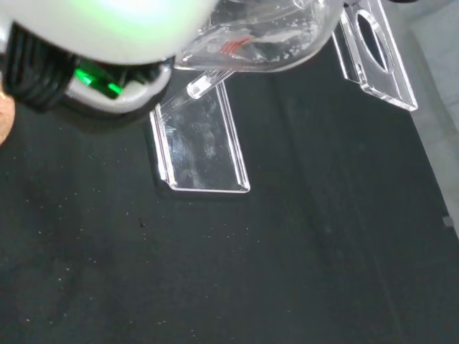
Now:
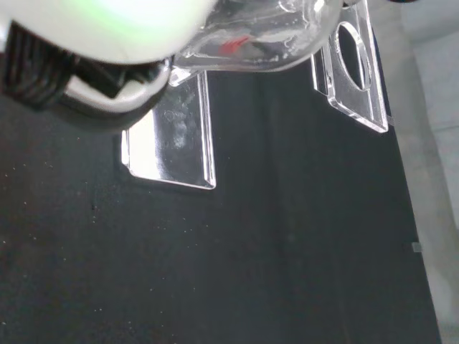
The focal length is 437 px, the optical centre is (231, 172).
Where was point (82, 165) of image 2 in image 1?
[125, 185]
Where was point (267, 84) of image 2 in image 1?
[280, 82]
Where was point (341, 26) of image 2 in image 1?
[358, 15]
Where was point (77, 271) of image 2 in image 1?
[138, 288]
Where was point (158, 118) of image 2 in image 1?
[187, 131]
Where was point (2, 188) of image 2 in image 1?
[58, 218]
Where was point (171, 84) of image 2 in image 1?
[192, 96]
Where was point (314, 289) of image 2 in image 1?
[358, 277]
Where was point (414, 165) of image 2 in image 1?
[431, 141]
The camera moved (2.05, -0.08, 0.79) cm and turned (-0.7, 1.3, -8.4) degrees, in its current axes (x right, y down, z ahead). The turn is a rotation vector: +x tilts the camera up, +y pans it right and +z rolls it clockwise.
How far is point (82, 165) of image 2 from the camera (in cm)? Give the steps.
Same point in image 1: (125, 185)
Lens distortion: small
With the camera's turn undone = (125, 185) rotated by (0.7, -1.3, 8.4) degrees = (114, 163)
Shift in x = 114 − 82 = 32 px
Pixels from centre = 114 − 231 = -117 px
Depth = (focal length × move right − pixels from centre × move ahead) ÷ shift = (437 × 2.05 − (-117) × 0.79) ÷ 32 = (895.85 − (-92.43)) ÷ 32 = 988.28 ÷ 32 = 30.9 cm
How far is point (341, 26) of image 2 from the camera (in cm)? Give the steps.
Same point in image 1: (358, 15)
Lens distortion: small
With the camera's turn undone = (358, 15) rotated by (0.7, -1.3, 8.4) degrees = (370, 30)
Shift in x = 370 − 341 = 29 px
Pixels from centre = 370 − 231 = 139 px
Depth = (focal length × move right − pixels from centre × move ahead) ÷ shift = (437 × 2.05 − 139 × 0.79) ÷ 29 = (895.85 − 109.81) ÷ 29 = 786.04 ÷ 29 = 27.1 cm
